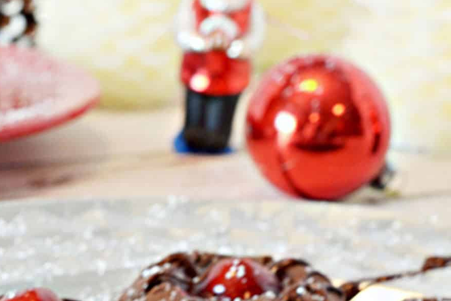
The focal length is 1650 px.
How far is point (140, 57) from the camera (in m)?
0.62
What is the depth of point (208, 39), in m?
0.54
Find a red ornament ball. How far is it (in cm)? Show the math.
Position in the image: (319, 127)
Endpoints: (265, 75), (372, 180)
Size in the image = sqrt((372 - 265)^2 + (180 - 75)^2) = 150 px
Real size: about 4.6 cm
Distance from the camera = focal length * real size / size in the image = 1650 * 4.6 / 150 = 50.6 cm
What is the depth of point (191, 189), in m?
0.55
